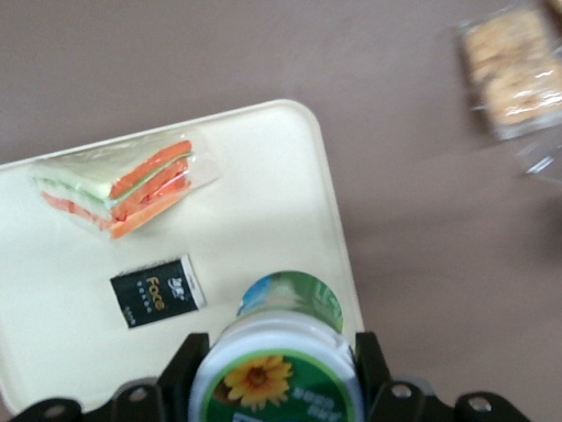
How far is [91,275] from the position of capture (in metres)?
0.45

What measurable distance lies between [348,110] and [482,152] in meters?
0.14

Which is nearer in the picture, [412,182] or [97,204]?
[97,204]

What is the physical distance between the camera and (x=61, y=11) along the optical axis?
0.40 metres

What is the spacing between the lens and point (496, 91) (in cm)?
33.8

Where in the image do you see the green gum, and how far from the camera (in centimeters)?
(276, 387), 12.4 centimeters

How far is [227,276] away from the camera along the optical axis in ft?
1.43

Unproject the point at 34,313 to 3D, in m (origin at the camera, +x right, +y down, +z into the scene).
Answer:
(-0.254, 0.106, 0.457)

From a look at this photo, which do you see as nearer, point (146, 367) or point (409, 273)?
point (409, 273)

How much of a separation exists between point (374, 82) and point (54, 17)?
30.4 cm

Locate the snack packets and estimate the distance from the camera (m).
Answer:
(518, 80), 0.333 m

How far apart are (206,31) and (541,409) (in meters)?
0.52

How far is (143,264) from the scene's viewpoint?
17.27 inches

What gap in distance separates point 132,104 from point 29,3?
0.13 meters

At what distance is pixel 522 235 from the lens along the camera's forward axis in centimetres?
40.6

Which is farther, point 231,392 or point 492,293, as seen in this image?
point 492,293

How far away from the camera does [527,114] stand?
331 mm

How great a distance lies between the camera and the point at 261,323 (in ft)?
0.43

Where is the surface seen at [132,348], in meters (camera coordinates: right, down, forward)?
(-0.155, 0.145, 0.458)
